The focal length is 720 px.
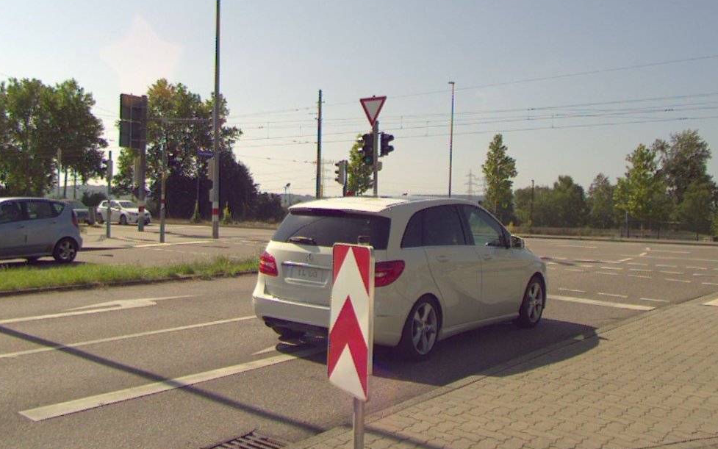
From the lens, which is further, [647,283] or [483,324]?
[647,283]

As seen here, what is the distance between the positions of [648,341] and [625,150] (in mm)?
53090

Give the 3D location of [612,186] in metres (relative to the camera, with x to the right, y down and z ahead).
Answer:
(19.03, -2.83, 57.34)

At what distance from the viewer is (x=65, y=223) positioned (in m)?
17.3

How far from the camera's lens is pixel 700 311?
10.00m

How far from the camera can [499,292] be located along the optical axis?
845cm

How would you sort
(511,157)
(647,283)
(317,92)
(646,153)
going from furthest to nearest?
1. (317,92)
2. (511,157)
3. (646,153)
4. (647,283)

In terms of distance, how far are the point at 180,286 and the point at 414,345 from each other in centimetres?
535

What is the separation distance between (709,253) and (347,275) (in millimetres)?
20937

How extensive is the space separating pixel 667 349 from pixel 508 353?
1.52 meters

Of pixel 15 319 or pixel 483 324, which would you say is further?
pixel 483 324

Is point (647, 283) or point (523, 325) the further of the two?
point (647, 283)

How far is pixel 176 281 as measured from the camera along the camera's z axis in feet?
39.2

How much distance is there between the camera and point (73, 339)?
7.19 m

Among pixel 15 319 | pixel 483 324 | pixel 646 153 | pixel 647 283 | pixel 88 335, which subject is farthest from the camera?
pixel 646 153

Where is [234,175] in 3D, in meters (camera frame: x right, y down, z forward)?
(-13.20, -4.95, 74.85)

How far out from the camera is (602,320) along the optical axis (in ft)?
31.2

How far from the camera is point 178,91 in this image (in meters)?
74.7

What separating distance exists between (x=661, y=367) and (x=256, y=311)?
11.9 ft

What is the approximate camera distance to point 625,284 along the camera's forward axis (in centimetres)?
1421

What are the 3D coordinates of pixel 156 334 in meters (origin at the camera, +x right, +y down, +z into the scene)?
(-2.16, 1.13, 7.52)

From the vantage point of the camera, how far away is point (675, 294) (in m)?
12.8

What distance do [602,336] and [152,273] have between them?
749cm
